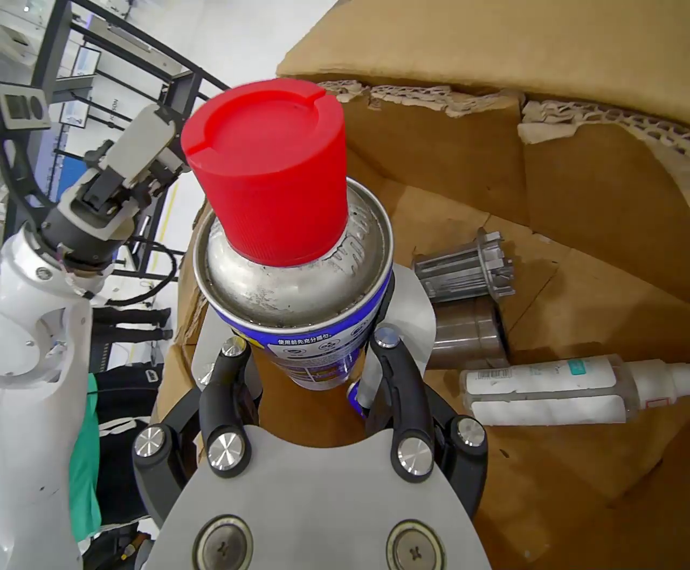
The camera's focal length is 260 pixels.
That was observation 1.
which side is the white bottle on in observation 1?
Right
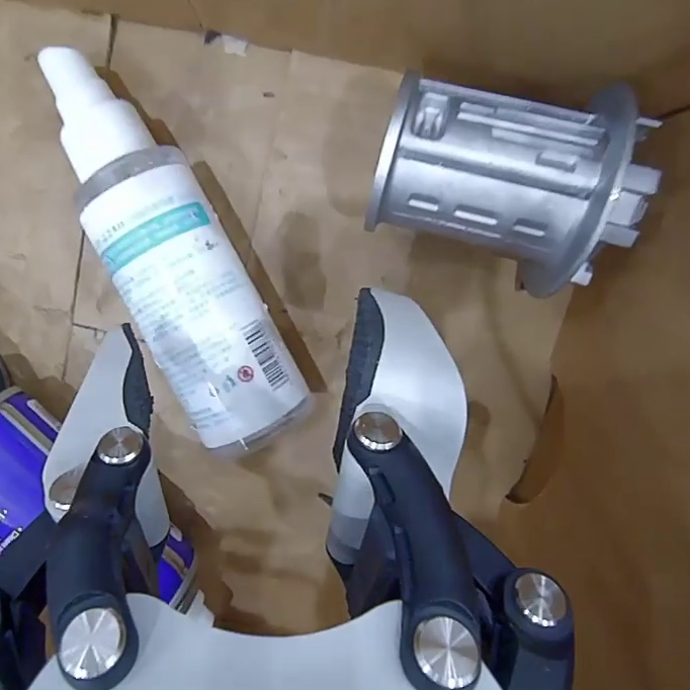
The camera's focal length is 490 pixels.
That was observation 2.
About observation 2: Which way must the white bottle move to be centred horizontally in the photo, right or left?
Right
